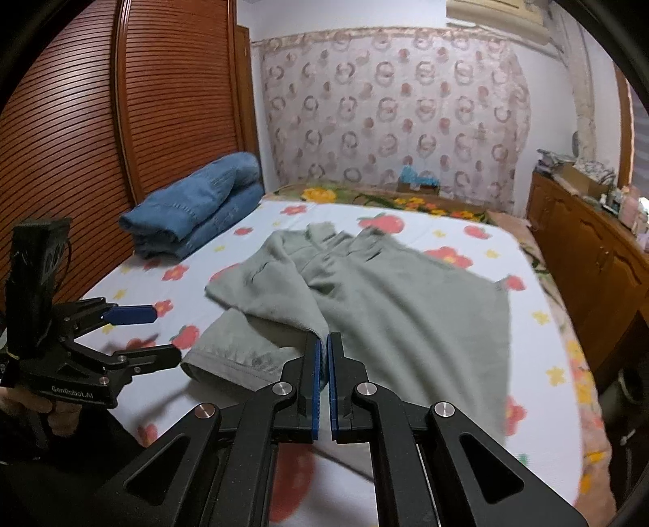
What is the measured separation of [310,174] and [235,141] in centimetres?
114.8

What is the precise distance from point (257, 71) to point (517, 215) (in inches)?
102.05

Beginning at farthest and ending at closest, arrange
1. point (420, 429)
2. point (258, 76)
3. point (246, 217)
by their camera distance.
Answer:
point (258, 76), point (246, 217), point (420, 429)

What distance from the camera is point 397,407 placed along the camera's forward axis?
0.071m

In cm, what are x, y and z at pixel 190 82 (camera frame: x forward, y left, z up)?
(76.7, 55.2, 86.4)

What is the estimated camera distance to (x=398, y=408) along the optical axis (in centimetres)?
7.0

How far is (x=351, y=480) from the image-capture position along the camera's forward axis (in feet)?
0.467

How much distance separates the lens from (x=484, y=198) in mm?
1722

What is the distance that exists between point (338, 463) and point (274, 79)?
2.552m

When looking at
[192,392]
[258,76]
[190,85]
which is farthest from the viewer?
[258,76]

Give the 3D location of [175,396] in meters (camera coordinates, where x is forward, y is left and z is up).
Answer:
(0.196, 0.131, -0.103)

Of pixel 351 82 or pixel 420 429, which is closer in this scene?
pixel 420 429

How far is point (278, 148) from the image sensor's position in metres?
2.167

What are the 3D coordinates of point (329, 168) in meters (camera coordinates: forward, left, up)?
(2.131, -0.097, 1.004)

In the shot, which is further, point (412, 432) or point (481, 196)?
point (481, 196)

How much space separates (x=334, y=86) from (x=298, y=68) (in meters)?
0.373

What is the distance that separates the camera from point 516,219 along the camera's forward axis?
1156 millimetres

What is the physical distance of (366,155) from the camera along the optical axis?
1949 millimetres

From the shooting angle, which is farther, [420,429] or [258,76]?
[258,76]

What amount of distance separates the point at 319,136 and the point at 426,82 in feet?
3.395

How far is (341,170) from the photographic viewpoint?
210.3 cm

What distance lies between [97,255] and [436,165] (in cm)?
217.9

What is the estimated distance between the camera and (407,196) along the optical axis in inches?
52.80
